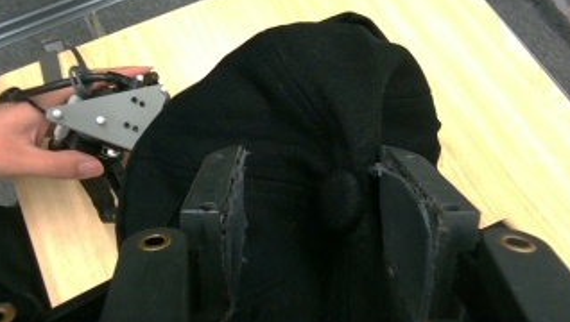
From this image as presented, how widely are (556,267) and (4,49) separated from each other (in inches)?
55.93

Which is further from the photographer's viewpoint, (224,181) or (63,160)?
(63,160)

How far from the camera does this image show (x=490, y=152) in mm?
435

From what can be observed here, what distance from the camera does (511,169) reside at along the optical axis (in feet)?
1.411

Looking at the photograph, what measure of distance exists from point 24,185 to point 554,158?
56.9cm

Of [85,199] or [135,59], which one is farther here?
[135,59]

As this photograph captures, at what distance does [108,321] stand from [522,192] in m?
0.463

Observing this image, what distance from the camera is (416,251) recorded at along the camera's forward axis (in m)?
0.081

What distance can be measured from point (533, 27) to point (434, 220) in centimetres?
147.7

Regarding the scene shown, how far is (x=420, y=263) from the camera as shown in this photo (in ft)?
0.261

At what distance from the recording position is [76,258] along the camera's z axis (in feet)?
1.215

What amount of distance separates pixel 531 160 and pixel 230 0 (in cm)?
39.8

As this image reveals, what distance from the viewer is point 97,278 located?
36.6 cm

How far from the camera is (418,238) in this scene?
81 mm

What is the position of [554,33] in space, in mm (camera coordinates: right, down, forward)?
(867, -413, 1251)

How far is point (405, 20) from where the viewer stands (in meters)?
0.487

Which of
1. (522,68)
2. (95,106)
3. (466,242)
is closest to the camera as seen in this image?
(466,242)

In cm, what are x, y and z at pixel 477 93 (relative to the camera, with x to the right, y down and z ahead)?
(22.6, -7.9, 45.8)

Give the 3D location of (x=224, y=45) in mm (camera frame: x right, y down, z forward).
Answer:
(-72, -137, 458)

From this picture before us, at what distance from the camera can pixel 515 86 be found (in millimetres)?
464

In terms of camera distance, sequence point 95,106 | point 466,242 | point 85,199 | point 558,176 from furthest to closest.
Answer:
point 558,176
point 85,199
point 95,106
point 466,242

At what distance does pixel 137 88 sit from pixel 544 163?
42.9 cm

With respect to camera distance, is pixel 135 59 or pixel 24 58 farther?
pixel 24 58
